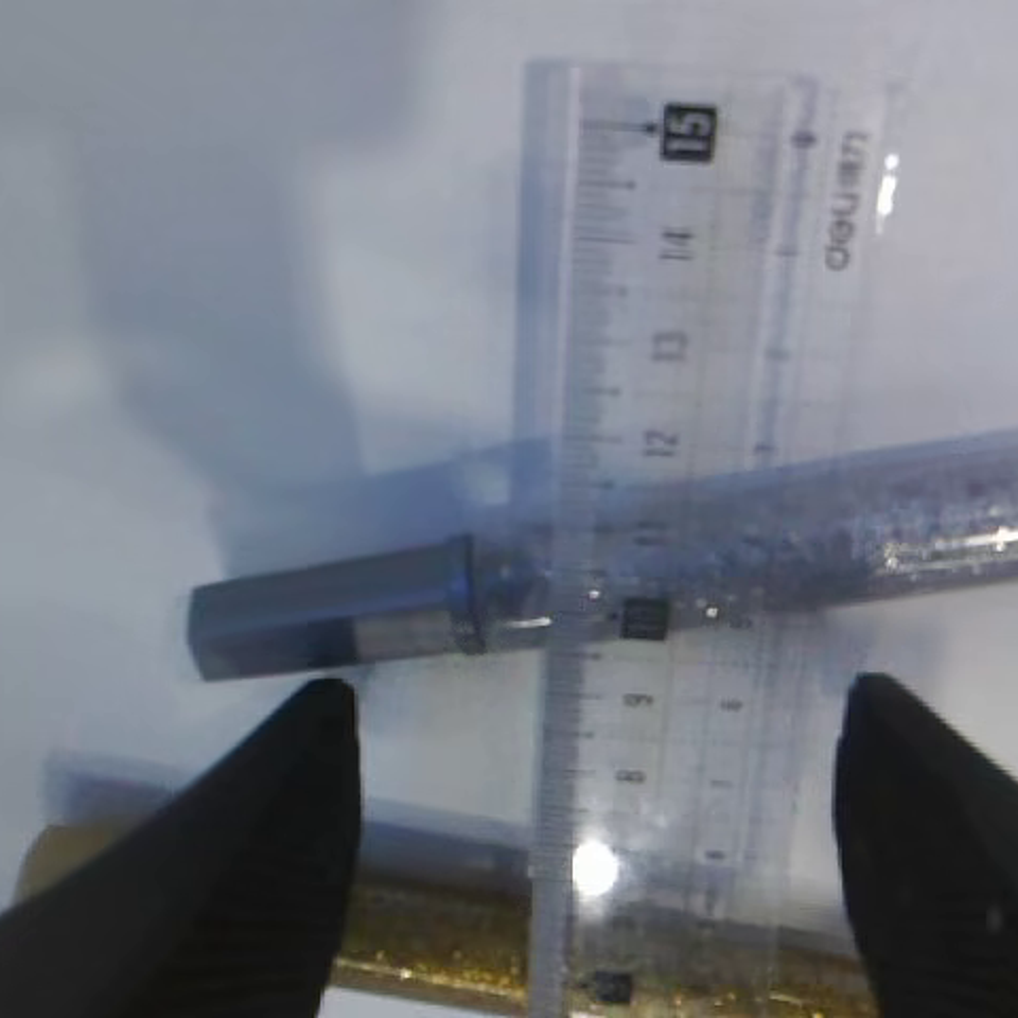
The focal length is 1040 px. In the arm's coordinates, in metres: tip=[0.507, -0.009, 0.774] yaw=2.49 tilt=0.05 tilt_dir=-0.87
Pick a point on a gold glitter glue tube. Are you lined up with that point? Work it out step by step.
Gold glitter glue tube: at (429, 942)
Where the gripper would land: (601, 717)
Error right in the picture ≈ -0.021 m
Error up in the picture ≈ -0.029 m
Picture right, in the arm's axes = (cos(yaw), sin(yaw)) = (cos(2.49), sin(2.49)) = (-0.795, 0.606)
Picture up, in the arm's axes = (-sin(yaw), cos(yaw)) = (-0.606, -0.795)
Move = error right × picture right + error up × picture up = -0.021 × (-0.795, 0.606) + (-0.029) × (-0.606, -0.795) = (0.034, 0.010) m
New position = tip + move = (0.507, -0.009) + (0.034, 0.010) = (0.541, 0.001) m
Length of the move = √(0.034² + 0.010²) = 0.035 m
Lined up (within 0.02 m)? 0.035 ≥ 0.02, so no
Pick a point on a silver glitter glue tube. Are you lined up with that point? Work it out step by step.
Silver glitter glue tube: at (961, 512)
Where the gripper would land: (601, 717)
Error right in the picture ≈ 0.038 m
Error up in the picture ≈ 0.029 m
Picture right, in the arm's axes = (cos(yaw), sin(yaw)) = (cos(2.49), sin(2.49)) = (-0.795, 0.606)
Picture up, in the arm's axes = (-sin(yaw), cos(yaw)) = (-0.606, -0.795)
Move = error right × picture right + error up × picture up = 0.038 × (-0.795, 0.606) + 0.029 × (-0.606, -0.795) = (-0.048, 0.000) m
New position = tip + move = (0.507, -0.009) + (-0.048, 0.000) = (0.459, -0.009) m
Length of the move = √((-0.048)² + 0.000²) = 0.048 m
Lined up (within 0.02 m)? 0.048 ≥ 0.02, so no
